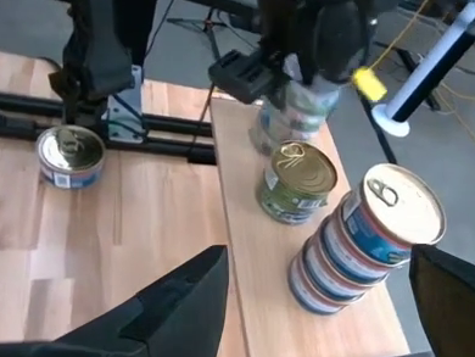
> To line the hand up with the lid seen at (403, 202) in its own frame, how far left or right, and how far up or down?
In the end effector's frame, pointing the fingers straight at the lid seen at (403, 202) calls for a shift of 9.2 centimetres to the right and 7.7 centimetres down.
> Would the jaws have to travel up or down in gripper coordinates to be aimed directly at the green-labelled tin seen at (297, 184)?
For pointing at the green-labelled tin seen at (297, 184), the required vertical shift in the tool frame is down.
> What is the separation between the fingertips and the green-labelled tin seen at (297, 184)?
approx 34.8 centimetres
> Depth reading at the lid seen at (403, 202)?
The camera is 35.2 centimetres from the lid seen at (403, 202).
